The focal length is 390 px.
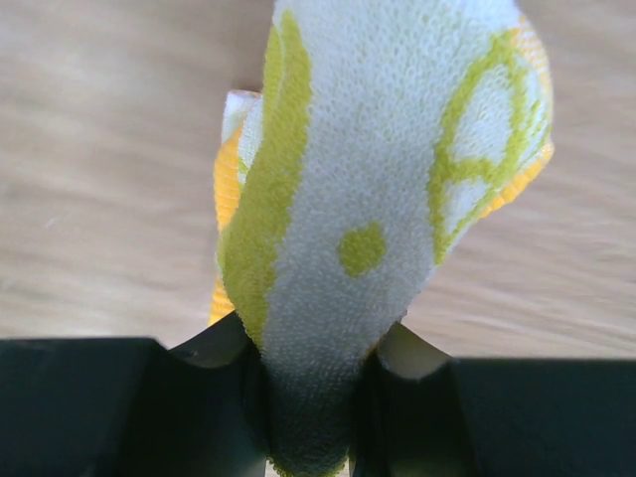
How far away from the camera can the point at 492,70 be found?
0.058m

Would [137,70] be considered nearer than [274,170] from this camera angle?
No

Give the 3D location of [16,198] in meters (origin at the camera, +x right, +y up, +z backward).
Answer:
(-0.121, 0.016, -0.154)

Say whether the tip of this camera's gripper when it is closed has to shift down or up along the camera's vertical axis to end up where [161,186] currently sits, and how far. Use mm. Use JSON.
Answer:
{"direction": "up", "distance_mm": 39}

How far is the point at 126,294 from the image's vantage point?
0.589ft

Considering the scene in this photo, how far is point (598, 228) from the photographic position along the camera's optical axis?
0.174 metres

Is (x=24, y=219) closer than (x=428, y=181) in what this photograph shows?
No

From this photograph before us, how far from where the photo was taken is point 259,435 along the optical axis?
0.272 feet

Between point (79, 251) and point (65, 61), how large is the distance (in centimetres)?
7.8

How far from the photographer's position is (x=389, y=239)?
0.220 ft

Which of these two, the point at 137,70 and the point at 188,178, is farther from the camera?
the point at 188,178

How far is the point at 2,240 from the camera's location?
163 mm

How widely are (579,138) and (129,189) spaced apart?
0.181 meters

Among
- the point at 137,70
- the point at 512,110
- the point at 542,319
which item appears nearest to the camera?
the point at 512,110

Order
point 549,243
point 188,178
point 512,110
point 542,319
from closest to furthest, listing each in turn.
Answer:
1. point 512,110
2. point 188,178
3. point 549,243
4. point 542,319

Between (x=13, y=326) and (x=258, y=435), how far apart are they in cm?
17.0

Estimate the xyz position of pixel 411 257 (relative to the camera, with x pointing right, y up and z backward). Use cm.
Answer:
(1.7, -0.4, -7.0)

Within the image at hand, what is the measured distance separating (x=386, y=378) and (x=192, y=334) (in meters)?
0.153

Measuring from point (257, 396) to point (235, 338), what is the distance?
14mm

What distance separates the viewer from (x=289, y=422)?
88 millimetres

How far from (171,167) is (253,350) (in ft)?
0.318

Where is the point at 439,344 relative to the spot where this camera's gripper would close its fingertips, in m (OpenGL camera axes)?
(0.066, -0.038, -0.056)

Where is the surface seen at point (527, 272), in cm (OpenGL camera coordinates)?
(9.9, -1.7, -18.5)

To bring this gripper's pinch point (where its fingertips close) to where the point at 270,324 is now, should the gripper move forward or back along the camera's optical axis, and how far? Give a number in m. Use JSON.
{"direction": "back", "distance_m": 0.073}

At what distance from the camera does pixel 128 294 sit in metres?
0.180

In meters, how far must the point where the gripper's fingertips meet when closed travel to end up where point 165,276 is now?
0.072

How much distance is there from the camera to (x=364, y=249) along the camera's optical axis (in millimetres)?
67
